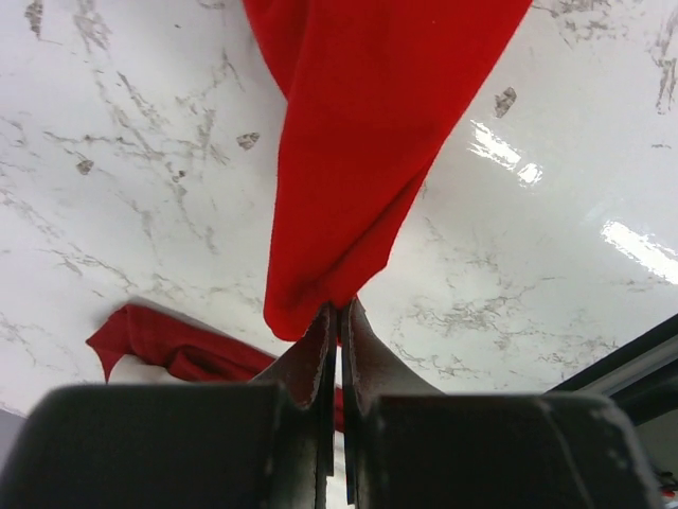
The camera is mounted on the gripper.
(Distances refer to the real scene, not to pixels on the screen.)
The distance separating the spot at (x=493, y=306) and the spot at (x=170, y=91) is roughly 18.2 cm.
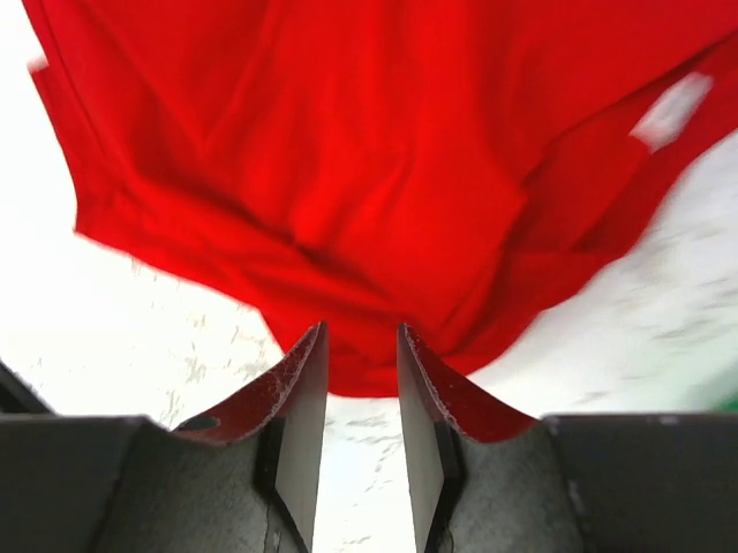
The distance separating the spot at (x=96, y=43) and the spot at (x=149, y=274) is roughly 13.3 cm.
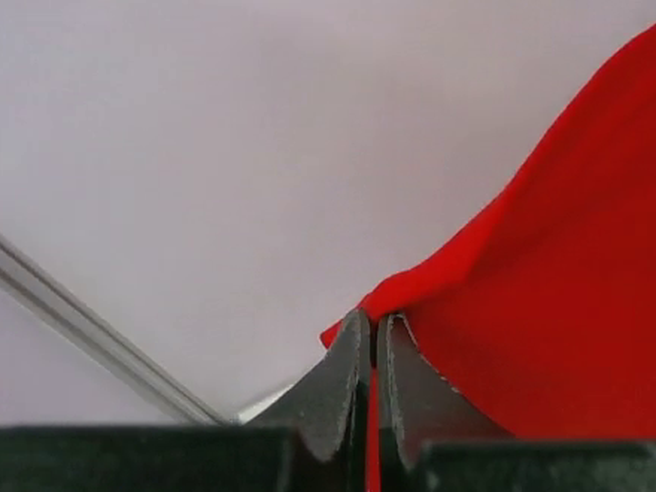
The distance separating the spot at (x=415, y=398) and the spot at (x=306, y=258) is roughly 63.3 cm.
